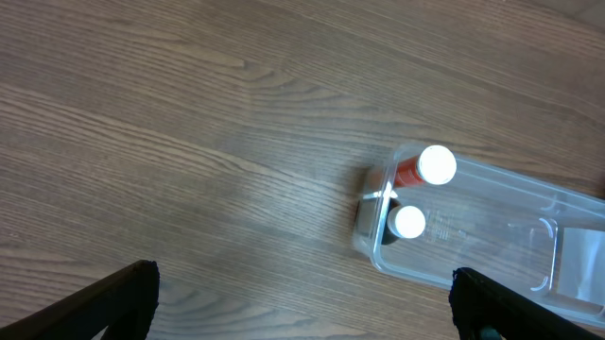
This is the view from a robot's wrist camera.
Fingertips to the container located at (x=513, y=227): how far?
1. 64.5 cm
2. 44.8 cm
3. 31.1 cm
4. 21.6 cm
2.

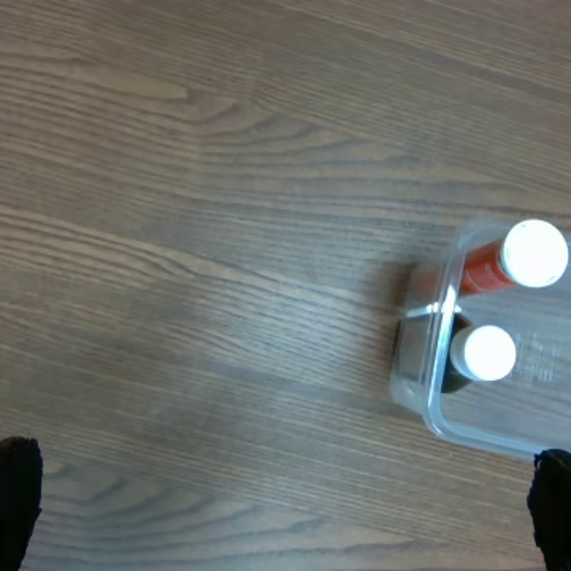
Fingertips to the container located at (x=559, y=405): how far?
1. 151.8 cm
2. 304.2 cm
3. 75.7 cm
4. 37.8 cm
4.

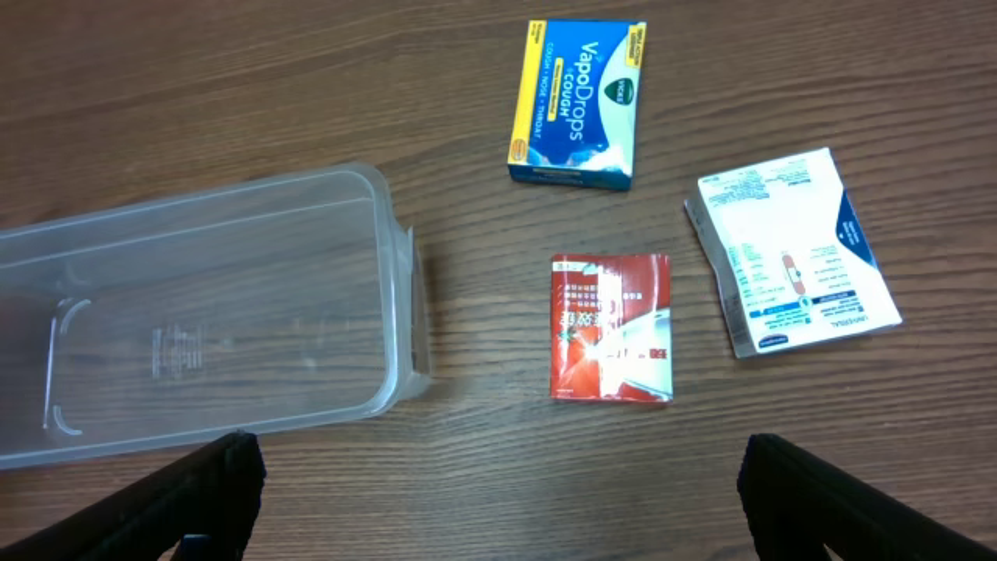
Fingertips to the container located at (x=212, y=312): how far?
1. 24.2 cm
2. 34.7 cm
2.

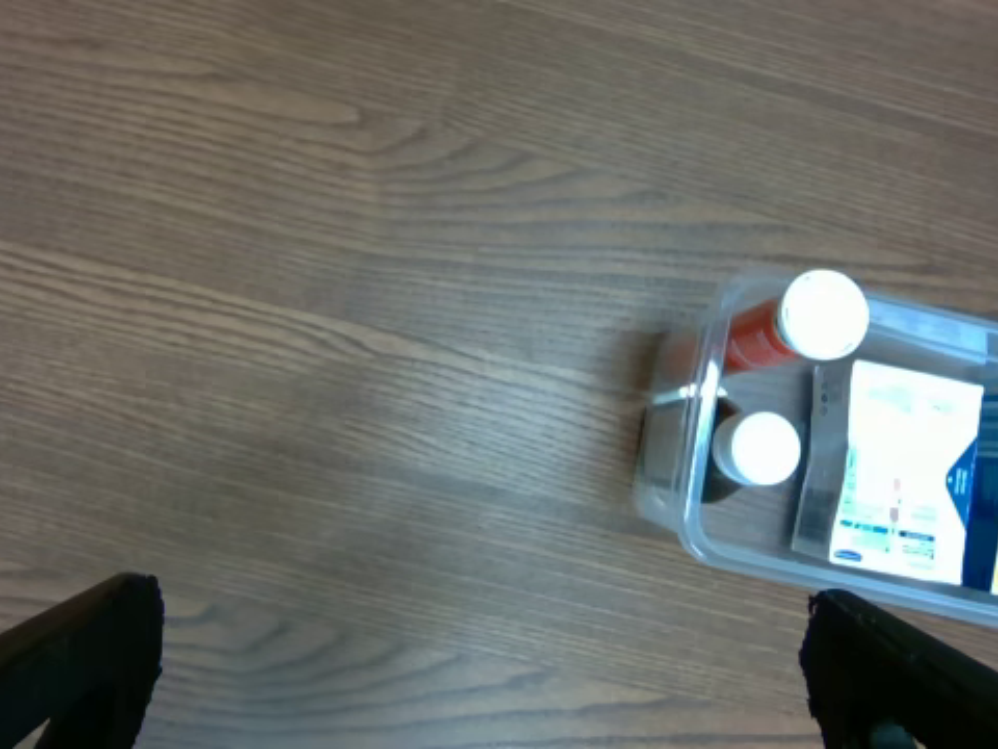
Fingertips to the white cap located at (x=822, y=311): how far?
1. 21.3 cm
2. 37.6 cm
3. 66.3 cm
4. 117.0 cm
1.

